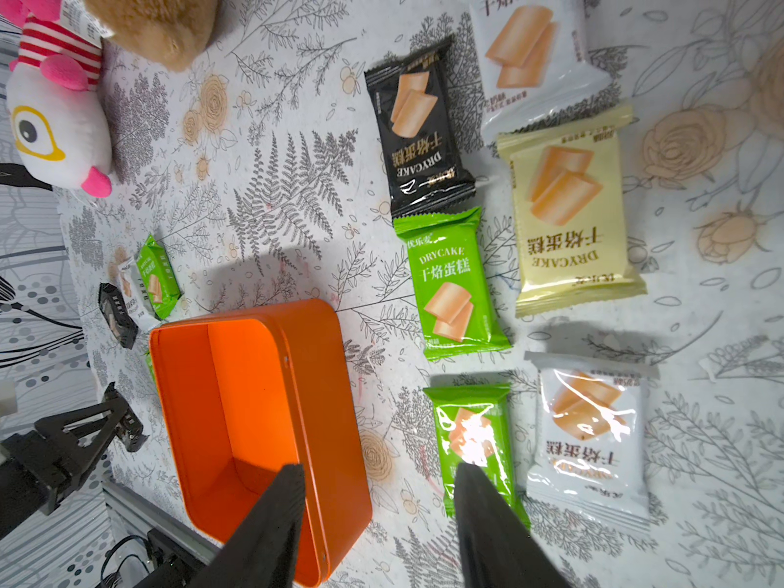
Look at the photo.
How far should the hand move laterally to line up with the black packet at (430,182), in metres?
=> 0.027 metres to the right
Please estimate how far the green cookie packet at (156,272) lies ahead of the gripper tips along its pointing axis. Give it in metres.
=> Approximately 0.277 metres
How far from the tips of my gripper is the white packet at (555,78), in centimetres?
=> Approximately 16.5 centimetres
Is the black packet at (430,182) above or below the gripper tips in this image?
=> Above
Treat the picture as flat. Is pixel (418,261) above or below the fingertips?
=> Above
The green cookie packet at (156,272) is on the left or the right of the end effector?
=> Left
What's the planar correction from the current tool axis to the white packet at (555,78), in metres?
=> 0.075 metres to the right; 0.102 metres up
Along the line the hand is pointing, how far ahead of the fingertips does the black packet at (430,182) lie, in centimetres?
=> Approximately 12.4 centimetres
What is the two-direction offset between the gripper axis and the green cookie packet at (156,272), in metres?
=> 0.253 metres to the left; 0.057 metres down
